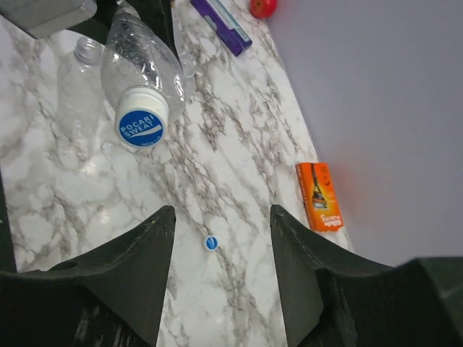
Prompt: How long is a straight line from the fingertips to the cap at <142, 111> (cm)?
Response: around 6.9 centimeters

Prompt: Is the bottle at <142, 74> within a radius of 4 centimeters around the gripper fingertips? Return a boolean.
Response: false

